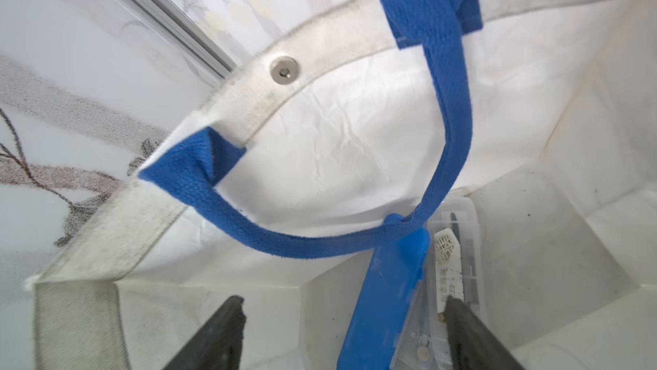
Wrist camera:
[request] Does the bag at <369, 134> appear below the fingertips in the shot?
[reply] no
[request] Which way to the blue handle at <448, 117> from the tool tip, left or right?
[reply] right
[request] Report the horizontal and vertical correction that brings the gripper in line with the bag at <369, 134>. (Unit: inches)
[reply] right by 0.7 in, up by 0.6 in
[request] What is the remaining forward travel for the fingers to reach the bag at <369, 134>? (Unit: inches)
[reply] about 4.6 in
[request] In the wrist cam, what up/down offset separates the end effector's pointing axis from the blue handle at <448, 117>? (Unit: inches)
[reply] up by 1.5 in
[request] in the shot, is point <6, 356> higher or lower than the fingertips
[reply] lower
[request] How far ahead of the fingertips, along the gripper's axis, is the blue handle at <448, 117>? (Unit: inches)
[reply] about 3.2 in
